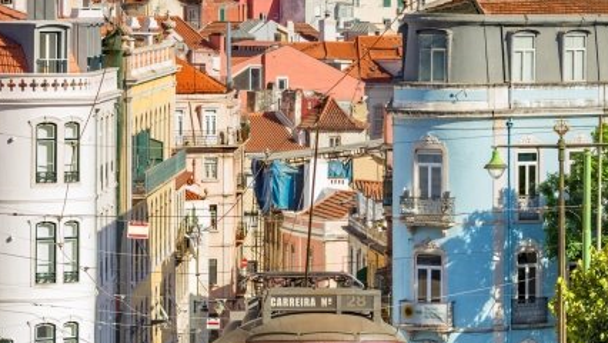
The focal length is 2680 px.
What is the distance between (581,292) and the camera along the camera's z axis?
65346mm

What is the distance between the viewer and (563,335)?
205 feet

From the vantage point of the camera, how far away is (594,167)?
78739 mm

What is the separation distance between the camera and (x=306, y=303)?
1254 inches

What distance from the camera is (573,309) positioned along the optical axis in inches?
2567

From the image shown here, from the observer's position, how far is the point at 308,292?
31.8 meters

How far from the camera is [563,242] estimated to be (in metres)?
60.4

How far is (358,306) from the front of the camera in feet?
105

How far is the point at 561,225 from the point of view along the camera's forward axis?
6196cm
